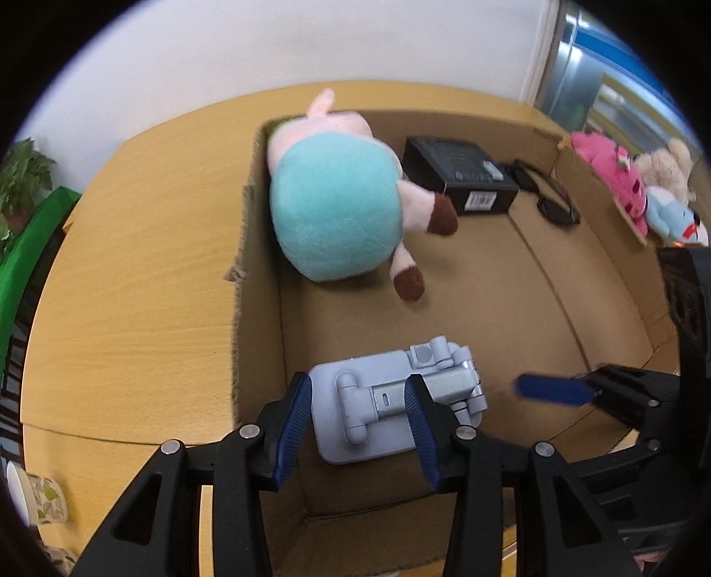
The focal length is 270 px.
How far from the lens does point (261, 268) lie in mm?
157

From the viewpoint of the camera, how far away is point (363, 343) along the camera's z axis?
19.1cm

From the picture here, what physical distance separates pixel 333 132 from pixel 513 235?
0.694 ft

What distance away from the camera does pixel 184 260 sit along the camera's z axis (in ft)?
0.761

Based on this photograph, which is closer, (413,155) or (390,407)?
(390,407)

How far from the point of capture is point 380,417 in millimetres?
145

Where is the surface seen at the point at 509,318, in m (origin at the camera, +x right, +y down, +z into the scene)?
(0.128, 0.010, 0.205)

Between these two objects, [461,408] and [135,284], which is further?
[135,284]

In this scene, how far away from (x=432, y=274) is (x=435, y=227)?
0.232 feet

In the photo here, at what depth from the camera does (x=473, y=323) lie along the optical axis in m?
0.202

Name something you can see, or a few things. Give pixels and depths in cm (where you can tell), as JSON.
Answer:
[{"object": "grey folding phone stand", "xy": [378, 404], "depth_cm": 14.6}, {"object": "open cardboard box", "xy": [258, 289], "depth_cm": 14.5}, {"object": "black carton", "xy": [462, 173], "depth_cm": 23.4}, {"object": "wooden table", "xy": [133, 289], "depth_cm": 21.5}, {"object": "paper cup", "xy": [40, 497]}]

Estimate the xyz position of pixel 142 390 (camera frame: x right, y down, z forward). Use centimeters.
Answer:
(-17.8, 6.9, 16.8)

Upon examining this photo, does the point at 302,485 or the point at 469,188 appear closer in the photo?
the point at 302,485

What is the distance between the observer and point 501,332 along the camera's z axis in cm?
19.9

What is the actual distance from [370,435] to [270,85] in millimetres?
814

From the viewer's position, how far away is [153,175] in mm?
329

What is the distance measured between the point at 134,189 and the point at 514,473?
0.547 meters

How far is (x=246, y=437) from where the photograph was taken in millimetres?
69
